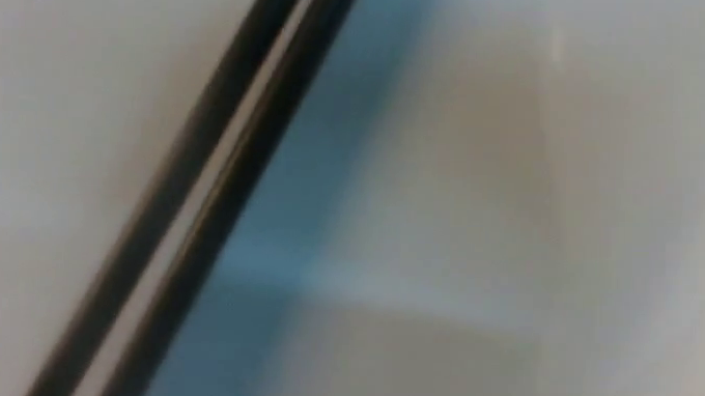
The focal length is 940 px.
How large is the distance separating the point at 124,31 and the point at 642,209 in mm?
80

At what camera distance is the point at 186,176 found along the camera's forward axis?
14.3 centimetres

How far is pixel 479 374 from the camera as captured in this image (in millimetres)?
151

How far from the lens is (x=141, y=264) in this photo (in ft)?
0.484

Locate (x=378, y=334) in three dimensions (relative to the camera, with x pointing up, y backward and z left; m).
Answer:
(-0.022, -0.149, -0.004)

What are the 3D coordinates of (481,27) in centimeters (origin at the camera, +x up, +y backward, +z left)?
(2.4, -13.4, -1.8)

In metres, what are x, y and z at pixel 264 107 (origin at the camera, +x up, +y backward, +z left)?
(0.013, -0.140, 0.013)

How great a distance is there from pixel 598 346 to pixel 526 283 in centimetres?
1.6

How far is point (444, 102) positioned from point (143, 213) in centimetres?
4.9

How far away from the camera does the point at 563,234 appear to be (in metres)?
0.143

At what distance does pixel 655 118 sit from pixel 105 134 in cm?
8.1

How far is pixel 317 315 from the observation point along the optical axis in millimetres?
149

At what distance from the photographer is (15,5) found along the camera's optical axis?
13.7 cm

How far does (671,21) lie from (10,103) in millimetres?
95

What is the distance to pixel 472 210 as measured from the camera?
5.61 inches

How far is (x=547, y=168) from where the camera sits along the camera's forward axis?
0.140 m

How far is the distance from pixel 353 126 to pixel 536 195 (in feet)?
0.097

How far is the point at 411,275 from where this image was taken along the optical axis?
146mm
